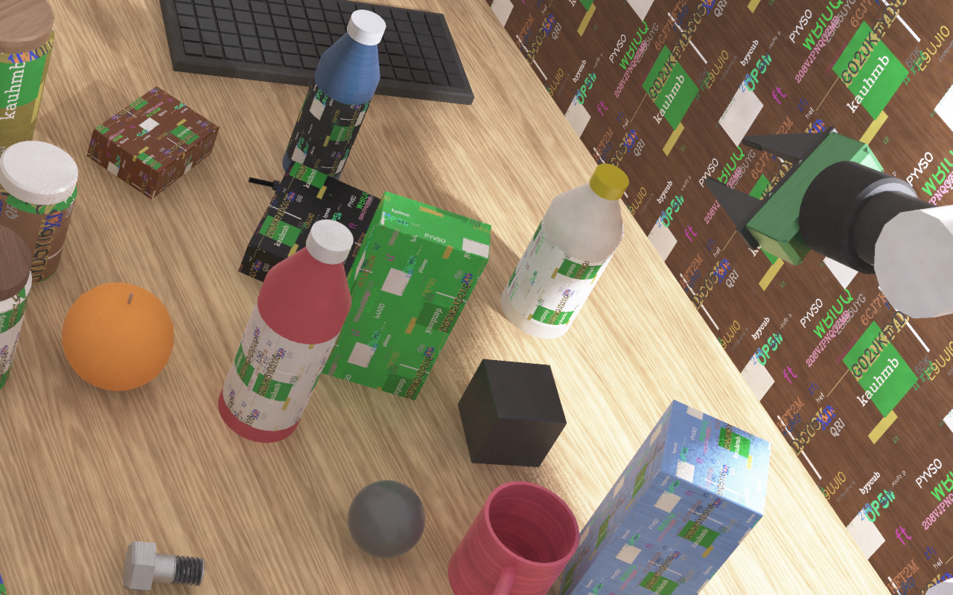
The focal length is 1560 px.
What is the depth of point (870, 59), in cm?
125.9
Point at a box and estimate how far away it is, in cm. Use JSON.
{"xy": [673, 510], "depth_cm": 105.7}
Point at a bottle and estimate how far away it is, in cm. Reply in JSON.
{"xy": [338, 97], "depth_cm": 131.6}
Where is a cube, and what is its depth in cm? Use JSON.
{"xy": [511, 413], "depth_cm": 120.3}
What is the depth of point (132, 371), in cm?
111.7
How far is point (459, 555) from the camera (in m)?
1.137
